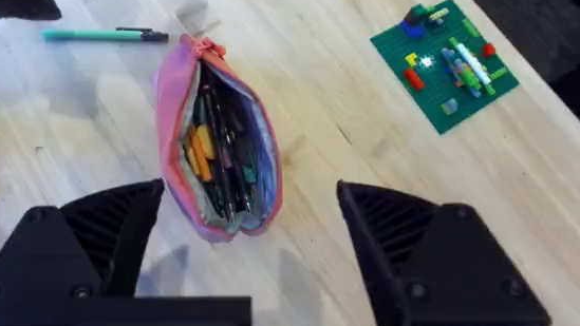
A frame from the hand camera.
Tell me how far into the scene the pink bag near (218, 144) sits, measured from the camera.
Maybe 418mm.
